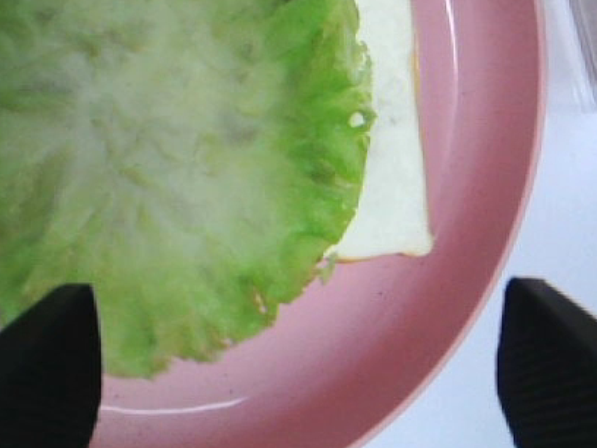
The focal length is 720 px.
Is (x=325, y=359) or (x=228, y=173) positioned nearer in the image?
(x=228, y=173)

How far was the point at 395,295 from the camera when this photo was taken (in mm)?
236

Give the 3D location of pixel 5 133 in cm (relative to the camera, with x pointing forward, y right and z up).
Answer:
(15.0, -6.1, 1.9)

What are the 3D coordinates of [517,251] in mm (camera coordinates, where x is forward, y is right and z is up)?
(280, 84, -10)

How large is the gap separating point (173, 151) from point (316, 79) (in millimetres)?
40

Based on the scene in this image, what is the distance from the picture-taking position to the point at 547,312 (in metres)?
0.10

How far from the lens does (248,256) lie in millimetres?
187

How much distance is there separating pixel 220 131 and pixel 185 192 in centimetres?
1.7

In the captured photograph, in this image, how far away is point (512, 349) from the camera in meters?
0.12

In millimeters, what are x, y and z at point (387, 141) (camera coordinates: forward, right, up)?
(205, 25, 24)

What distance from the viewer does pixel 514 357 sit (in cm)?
11.7

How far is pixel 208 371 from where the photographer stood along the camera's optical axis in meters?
0.21

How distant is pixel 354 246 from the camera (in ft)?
0.68

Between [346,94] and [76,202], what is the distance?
0.07 m

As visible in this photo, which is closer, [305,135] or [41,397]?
[41,397]

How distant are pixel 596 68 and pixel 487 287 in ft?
0.36

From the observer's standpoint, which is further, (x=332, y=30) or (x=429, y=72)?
(x=429, y=72)

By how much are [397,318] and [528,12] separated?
0.337ft

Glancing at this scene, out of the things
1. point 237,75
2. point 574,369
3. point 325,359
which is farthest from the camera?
point 325,359

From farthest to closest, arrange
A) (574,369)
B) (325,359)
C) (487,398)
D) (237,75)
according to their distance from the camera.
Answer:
(487,398) > (325,359) > (237,75) > (574,369)

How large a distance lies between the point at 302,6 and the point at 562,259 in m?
0.17

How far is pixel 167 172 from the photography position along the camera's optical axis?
170 millimetres

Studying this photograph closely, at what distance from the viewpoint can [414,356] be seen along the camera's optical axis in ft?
0.74
